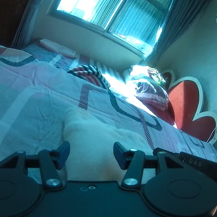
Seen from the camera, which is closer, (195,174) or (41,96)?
(195,174)

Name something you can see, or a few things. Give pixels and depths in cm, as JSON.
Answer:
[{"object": "bedspread", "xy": [16, 99], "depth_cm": 22.5}, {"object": "cream garment", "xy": [96, 134], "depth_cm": 22.2}]

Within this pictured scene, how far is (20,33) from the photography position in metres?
1.274

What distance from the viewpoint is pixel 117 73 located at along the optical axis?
1865mm

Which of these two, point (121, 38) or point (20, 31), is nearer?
point (20, 31)

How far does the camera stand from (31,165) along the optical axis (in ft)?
0.263

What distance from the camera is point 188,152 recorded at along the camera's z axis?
52.0cm

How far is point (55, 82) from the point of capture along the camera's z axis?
0.359 metres

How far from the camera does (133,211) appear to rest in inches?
1.63

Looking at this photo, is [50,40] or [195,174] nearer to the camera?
[195,174]

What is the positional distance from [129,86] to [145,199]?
160.1cm

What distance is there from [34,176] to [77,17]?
197.7 centimetres

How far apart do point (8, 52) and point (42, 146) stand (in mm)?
372

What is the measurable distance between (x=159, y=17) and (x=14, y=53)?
222.1 cm

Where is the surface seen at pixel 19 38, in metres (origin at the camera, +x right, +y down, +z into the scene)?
(-1.177, -0.988, 1.308)

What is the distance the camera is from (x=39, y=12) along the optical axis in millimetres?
1281

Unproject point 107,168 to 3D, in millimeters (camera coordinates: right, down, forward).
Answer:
(0, 87, 178)

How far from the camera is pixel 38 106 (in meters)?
0.251
